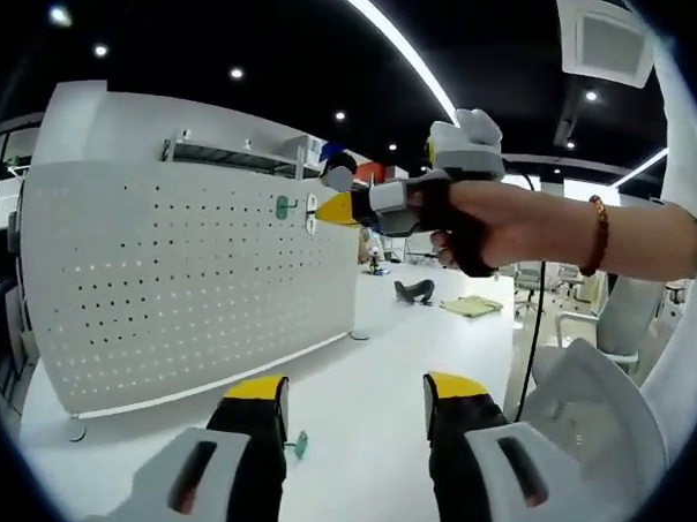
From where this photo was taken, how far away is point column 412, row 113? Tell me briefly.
Estimated at 127.1 in.
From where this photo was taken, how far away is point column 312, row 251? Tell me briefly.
Estimated at 20.0 in.
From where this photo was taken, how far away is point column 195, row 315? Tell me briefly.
Estimated at 12.7 in.
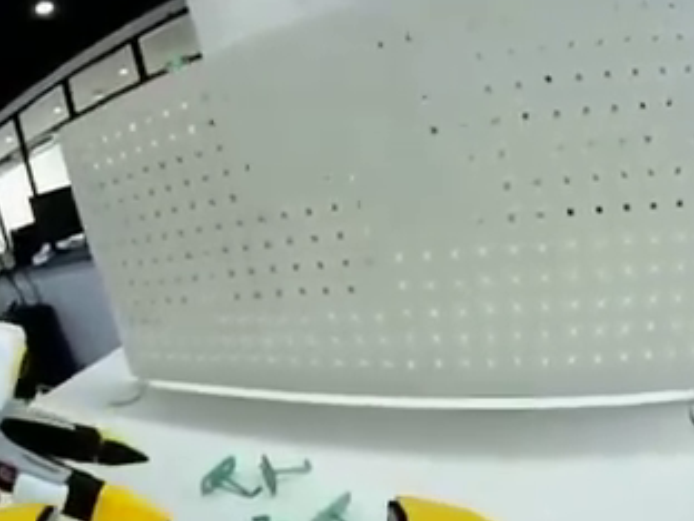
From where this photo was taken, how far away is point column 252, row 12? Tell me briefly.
Estimated at 100.1 in.
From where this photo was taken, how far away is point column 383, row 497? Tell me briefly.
Estimated at 13.3 in.
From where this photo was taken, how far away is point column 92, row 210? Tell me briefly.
Estimated at 20.8 in.
